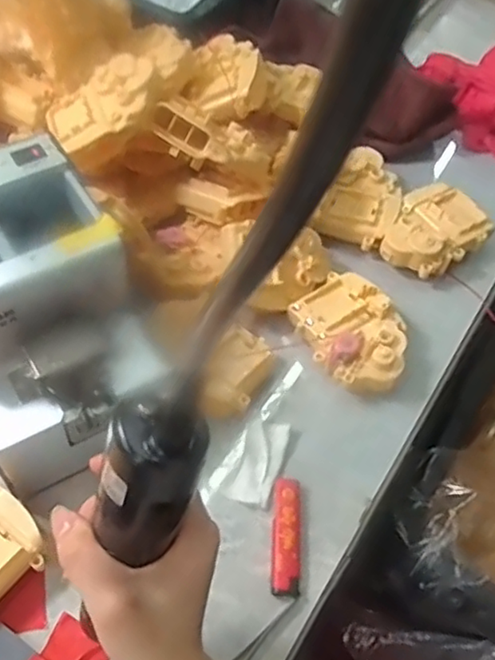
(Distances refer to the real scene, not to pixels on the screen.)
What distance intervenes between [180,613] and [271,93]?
1.557 ft

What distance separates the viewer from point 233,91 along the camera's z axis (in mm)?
541

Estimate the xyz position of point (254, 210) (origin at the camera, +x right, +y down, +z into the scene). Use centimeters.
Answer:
(0.4, -10.0, 54.4)

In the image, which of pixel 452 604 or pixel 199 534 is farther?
pixel 452 604

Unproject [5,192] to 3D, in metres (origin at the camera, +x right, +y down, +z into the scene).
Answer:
(-0.159, -0.090, 0.405)

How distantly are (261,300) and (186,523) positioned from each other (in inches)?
10.33

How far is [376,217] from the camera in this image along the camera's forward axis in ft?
1.86

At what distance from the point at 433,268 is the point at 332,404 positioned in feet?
0.50

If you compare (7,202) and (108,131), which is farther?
(108,131)

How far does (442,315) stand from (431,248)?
0.184ft

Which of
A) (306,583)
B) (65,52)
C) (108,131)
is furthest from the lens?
(65,52)

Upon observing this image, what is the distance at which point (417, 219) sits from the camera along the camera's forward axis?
1.846ft

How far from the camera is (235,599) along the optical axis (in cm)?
39.5

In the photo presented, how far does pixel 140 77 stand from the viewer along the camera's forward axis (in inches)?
19.16

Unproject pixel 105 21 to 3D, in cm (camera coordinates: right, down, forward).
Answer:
(-12.6, -26.9, 56.0)

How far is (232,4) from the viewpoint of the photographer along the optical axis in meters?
0.63

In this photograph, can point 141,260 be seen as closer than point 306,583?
No

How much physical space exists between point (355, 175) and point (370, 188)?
1.8 centimetres

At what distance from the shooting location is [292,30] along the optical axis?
2.089 ft

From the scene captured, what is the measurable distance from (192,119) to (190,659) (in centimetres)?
39.2

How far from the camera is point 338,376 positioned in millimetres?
479

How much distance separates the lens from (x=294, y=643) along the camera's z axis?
388 mm

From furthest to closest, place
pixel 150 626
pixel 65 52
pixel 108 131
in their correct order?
pixel 65 52, pixel 108 131, pixel 150 626
